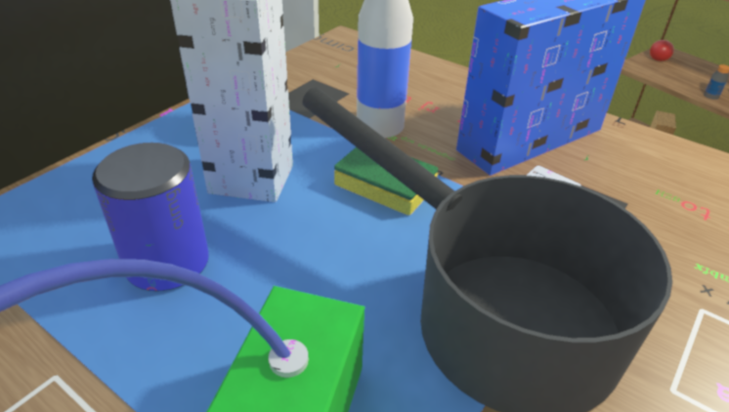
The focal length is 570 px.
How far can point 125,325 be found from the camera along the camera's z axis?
0.46 meters

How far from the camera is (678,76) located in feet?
6.00

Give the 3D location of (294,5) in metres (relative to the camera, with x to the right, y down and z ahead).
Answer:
(-0.175, -0.504, 1.420)

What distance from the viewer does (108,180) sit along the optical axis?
43.0 centimetres

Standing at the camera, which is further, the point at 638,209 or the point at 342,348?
the point at 638,209

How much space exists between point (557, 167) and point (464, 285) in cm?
23.2

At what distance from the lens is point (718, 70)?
167.7 cm

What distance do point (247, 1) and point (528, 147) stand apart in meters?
0.35

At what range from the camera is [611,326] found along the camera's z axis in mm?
470

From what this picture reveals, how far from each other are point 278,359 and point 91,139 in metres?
0.78

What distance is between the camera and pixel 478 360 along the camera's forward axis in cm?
39.0

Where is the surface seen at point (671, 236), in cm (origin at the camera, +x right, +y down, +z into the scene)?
(30.6, 3.1, 56.5)

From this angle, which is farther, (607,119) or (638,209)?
(607,119)

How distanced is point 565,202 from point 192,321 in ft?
1.07

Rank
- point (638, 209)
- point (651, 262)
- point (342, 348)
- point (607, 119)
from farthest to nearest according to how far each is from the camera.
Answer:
point (607, 119)
point (638, 209)
point (651, 262)
point (342, 348)

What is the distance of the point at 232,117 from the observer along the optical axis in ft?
1.73

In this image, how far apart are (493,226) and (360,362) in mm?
176

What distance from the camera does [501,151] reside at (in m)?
0.62

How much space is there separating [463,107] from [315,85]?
243 mm

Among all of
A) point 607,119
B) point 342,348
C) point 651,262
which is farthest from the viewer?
point 607,119

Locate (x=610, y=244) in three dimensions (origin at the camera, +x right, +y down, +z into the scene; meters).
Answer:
(0.201, 0.032, 0.464)

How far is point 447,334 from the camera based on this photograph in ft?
1.33
